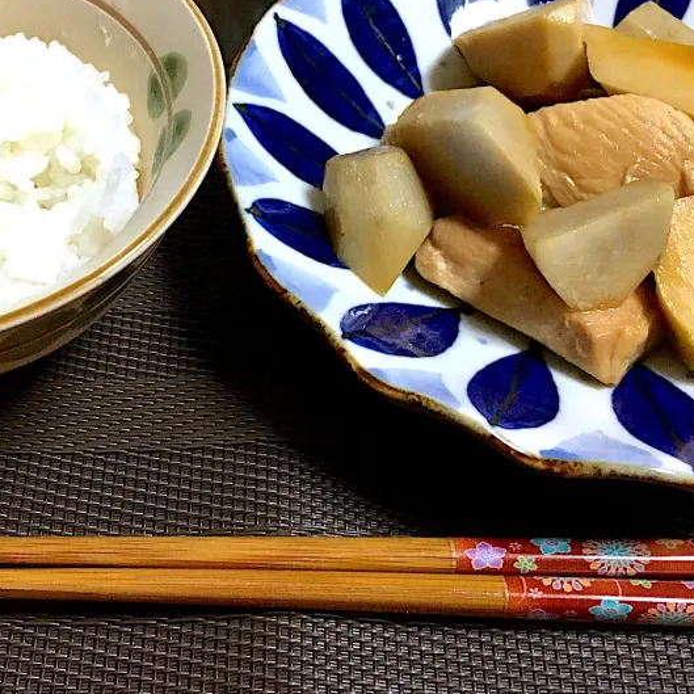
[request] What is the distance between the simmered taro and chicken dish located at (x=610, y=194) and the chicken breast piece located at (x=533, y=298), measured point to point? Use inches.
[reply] About 1.1 inches
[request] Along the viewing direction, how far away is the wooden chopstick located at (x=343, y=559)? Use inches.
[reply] About 8.9 inches
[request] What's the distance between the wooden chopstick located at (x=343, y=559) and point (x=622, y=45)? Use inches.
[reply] About 5.7 inches
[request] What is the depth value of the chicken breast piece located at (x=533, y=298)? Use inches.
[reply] About 10.0 inches
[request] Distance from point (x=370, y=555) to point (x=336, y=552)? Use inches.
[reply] About 0.3 inches
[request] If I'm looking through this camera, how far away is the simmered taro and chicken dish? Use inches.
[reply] About 10.1 inches
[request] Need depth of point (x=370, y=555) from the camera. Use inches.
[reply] About 8.9 inches
